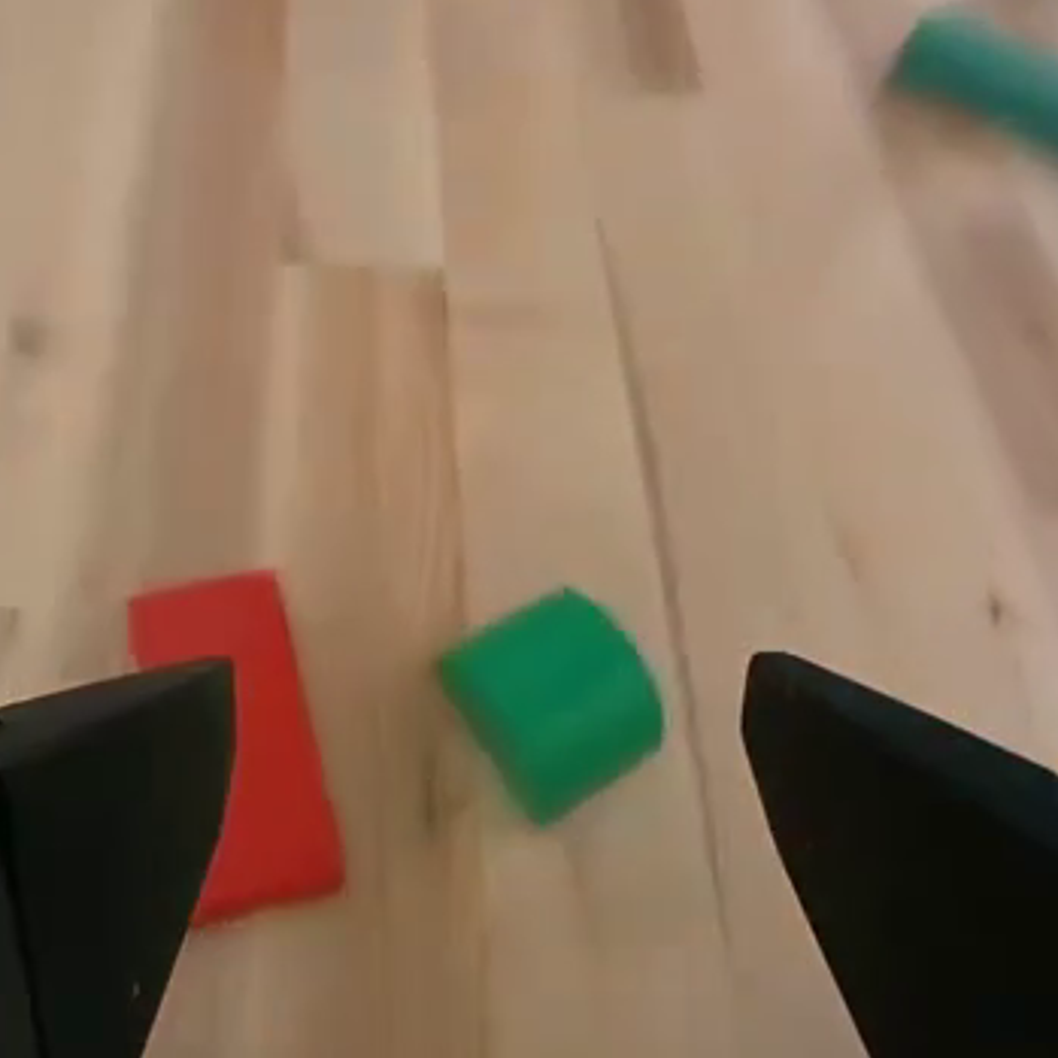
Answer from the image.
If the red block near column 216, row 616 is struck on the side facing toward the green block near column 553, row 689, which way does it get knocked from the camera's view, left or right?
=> Left
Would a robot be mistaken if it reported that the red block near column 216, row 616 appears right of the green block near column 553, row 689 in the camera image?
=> Yes
